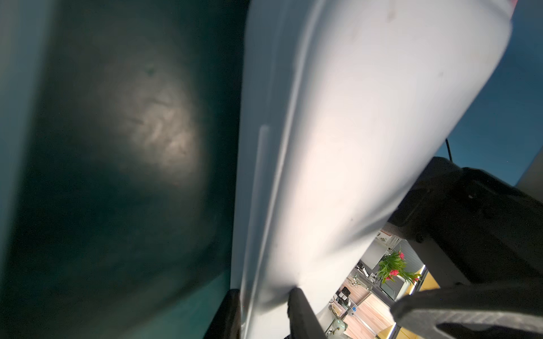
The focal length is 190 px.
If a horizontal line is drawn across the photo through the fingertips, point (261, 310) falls below it.
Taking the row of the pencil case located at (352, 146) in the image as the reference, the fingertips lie below it.
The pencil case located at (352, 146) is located 7.5cm from the end effector's fingertips.
